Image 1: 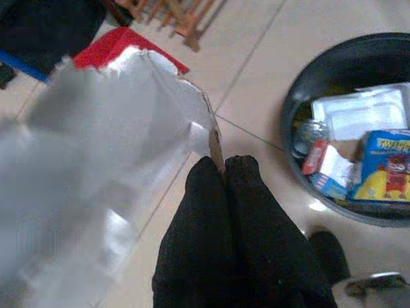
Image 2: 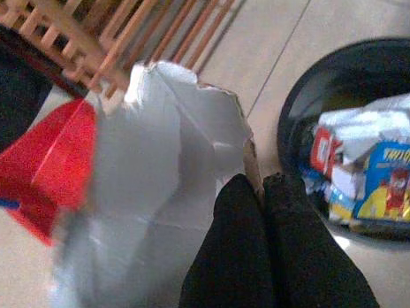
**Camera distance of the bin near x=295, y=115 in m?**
around 0.531 metres

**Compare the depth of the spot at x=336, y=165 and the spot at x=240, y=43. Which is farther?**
the spot at x=240, y=43

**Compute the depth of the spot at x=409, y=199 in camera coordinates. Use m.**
around 0.447 metres

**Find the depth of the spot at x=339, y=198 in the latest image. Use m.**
around 0.507 metres

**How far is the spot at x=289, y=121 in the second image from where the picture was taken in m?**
around 0.518 metres

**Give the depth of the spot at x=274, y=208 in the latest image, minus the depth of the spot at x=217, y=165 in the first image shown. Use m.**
-0.027 metres

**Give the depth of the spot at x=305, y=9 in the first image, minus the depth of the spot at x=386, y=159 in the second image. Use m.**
0.178 metres

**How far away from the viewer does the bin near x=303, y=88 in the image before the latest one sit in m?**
around 0.481 metres

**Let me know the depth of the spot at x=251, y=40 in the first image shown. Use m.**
around 0.680 metres

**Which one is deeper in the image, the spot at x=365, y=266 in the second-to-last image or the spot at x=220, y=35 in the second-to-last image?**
the spot at x=220, y=35 in the second-to-last image

